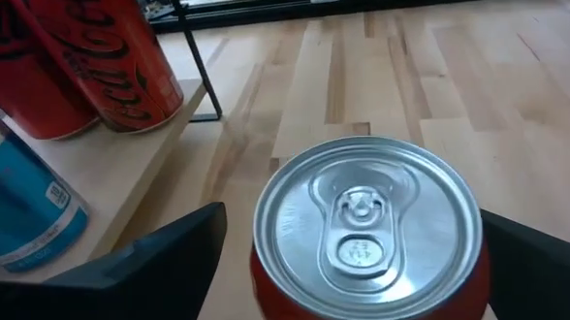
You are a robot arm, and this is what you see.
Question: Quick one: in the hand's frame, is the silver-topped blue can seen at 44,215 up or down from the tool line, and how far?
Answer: Shift 2.6 centimeters down.

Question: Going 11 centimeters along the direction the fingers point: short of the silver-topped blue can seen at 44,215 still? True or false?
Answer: false

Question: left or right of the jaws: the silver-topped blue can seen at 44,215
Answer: Left, that's it.

